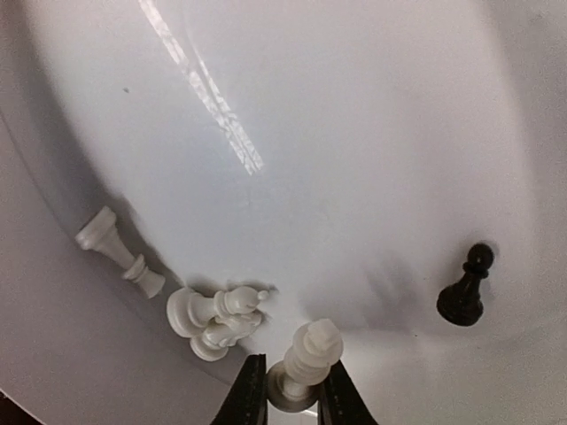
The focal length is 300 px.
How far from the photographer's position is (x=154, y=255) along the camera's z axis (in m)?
0.107

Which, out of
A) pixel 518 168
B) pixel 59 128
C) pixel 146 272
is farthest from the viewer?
pixel 146 272

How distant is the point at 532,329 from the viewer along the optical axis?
0.283ft

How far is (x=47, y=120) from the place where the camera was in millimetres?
81

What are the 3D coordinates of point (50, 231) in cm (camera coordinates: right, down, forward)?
(-8.9, 0.8, 8.8)

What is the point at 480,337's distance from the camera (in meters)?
0.095

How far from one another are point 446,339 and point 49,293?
153mm

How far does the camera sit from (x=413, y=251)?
0.268 feet

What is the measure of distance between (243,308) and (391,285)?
5.1 centimetres

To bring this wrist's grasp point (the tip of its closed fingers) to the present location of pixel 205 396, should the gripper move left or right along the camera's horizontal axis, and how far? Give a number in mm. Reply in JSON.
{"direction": "left", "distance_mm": 40}

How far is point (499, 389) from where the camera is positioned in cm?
8.6

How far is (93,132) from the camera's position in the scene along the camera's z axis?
0.084 meters

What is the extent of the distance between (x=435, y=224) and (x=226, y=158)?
0.196ft

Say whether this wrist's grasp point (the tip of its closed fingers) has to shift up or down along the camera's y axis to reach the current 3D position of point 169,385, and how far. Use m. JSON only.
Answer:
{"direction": "down", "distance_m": 0.022}

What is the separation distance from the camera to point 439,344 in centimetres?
10.1

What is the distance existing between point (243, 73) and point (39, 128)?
0.268 ft

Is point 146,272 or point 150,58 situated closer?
point 150,58

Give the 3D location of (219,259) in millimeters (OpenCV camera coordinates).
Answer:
(-24, 17, 101)

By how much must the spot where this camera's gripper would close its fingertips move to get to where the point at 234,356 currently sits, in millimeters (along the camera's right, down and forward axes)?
(-27, 14, 36)

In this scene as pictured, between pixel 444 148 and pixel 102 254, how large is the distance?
4.71 inches

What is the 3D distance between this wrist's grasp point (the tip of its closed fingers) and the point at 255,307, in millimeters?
27

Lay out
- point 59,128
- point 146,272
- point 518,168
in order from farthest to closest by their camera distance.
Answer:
point 146,272 > point 59,128 > point 518,168

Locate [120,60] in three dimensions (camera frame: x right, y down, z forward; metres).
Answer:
(-0.048, -0.043, 0.069)

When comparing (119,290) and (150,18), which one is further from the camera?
(119,290)

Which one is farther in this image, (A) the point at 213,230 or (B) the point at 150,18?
(A) the point at 213,230

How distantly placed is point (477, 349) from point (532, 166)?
0.079 m

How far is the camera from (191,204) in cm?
9.1
